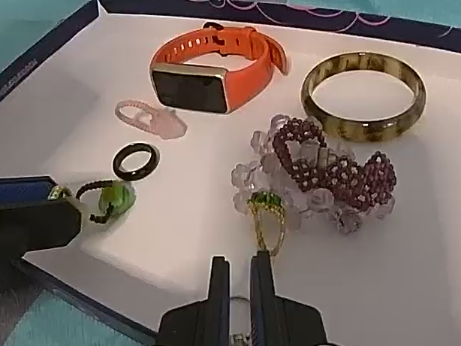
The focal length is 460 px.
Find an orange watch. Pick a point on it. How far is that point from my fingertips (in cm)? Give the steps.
Where the fingertips would meet: at (238, 282), depth ~ 12.9 cm
Orange watch: at (180, 86), depth ~ 23.0 cm
Ahead = object depth - fingertip depth = 23.0 - 12.9 = 10.1 cm
Right of the fingertips ~ -2.9 cm
Down from the fingertips ~ -7.2 cm
Total distance = sqrt(ahead**2 + right**2 + down**2) = sqrt(10.1**2 + (-2.9)**2 + (-7.2)**2) = 12.7 cm
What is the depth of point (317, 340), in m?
0.089
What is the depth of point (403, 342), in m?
0.137
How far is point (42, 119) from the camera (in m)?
0.256
